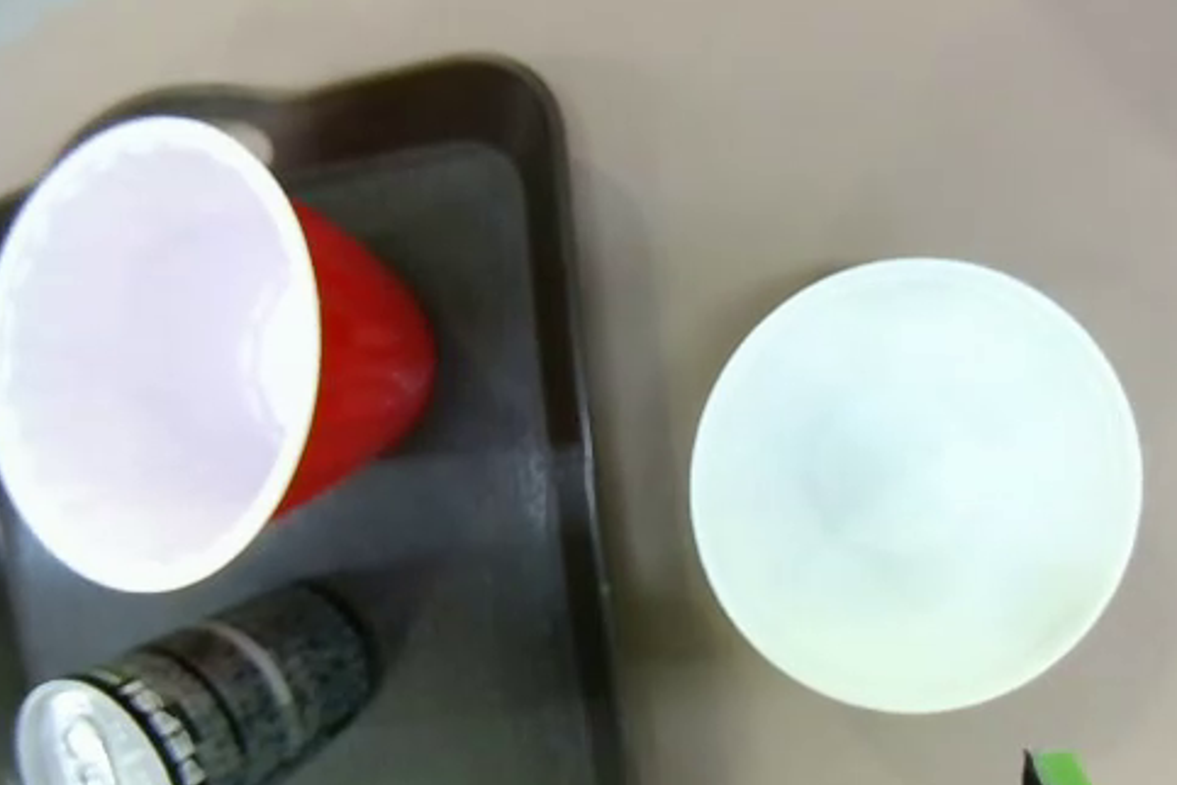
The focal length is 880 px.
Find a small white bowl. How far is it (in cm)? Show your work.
Location: (917, 481)
Endpoints: (916, 259), (916, 713)
Span in pixels = 713 - 259 = 454 px
Real span ≈ 11.8 cm
Depth = focal length · real span / span in pixels = 880 · 11.8 / 454 = 22.9 cm
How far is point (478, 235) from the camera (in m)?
0.237
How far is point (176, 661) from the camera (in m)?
0.177
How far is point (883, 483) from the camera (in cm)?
24.2
